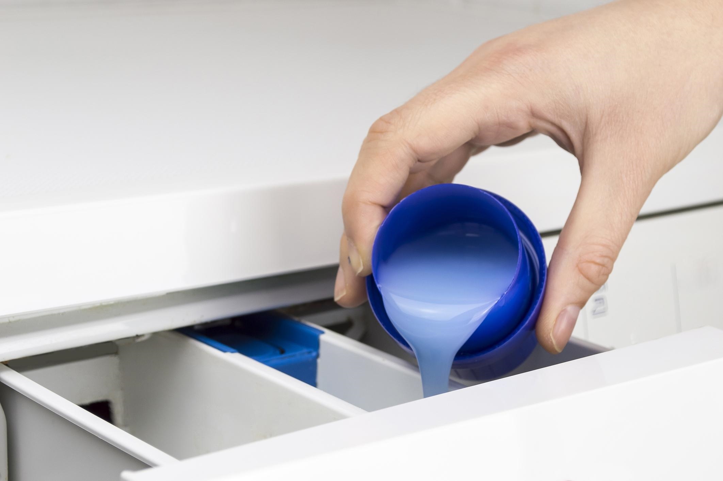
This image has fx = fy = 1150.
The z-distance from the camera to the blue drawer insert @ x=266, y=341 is 41 cm.
